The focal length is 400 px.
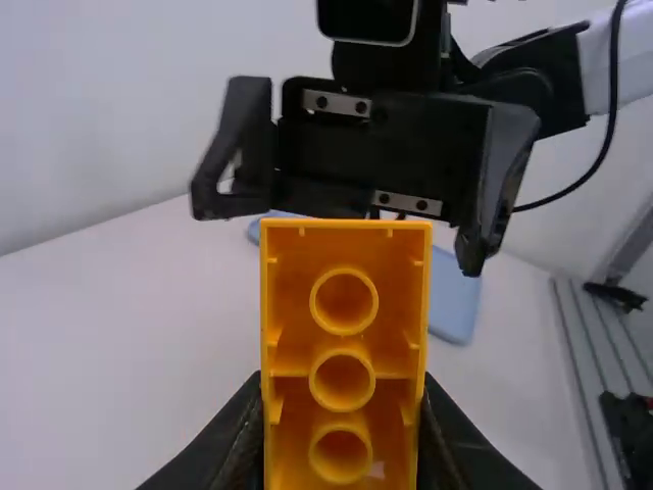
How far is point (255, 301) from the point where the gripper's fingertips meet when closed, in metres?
0.423

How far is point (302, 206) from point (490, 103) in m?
0.100

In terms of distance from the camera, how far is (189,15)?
0.556 meters

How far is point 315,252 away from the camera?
83mm

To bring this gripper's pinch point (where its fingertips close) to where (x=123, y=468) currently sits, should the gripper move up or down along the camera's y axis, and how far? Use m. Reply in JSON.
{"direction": "down", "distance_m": 0.128}

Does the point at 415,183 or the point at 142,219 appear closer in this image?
the point at 415,183

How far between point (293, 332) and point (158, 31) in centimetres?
57.6

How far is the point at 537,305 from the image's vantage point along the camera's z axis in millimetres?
734

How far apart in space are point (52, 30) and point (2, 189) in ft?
0.576

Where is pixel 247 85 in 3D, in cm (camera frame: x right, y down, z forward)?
(-3.9, -7.2, 17.5)

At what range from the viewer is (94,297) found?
16.75 inches

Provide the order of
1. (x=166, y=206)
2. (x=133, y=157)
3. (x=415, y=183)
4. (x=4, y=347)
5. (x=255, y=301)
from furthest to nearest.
(x=166, y=206) > (x=133, y=157) > (x=255, y=301) > (x=4, y=347) > (x=415, y=183)

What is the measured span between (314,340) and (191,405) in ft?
1.038

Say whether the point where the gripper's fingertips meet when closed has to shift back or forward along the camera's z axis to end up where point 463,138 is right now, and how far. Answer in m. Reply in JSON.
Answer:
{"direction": "forward", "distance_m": 0.082}

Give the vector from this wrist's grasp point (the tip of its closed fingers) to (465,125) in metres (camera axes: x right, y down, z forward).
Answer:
(0.057, -0.089, 0.079)

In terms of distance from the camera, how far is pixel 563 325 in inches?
26.19

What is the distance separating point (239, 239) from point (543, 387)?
1.577 ft

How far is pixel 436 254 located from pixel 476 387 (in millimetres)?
299

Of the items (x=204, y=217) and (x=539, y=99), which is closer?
(x=204, y=217)

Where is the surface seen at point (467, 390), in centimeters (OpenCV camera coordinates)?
(16.1, 17.2, 48.2)

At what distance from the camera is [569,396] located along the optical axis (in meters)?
0.530

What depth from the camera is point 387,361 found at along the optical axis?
0.086 m

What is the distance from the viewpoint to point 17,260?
437 mm

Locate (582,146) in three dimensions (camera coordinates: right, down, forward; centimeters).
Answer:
(45.1, -18.7, 72.2)

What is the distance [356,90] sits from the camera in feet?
0.636

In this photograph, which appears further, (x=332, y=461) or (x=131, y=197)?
(x=131, y=197)

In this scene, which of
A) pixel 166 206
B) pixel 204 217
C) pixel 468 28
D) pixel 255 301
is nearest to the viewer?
pixel 204 217
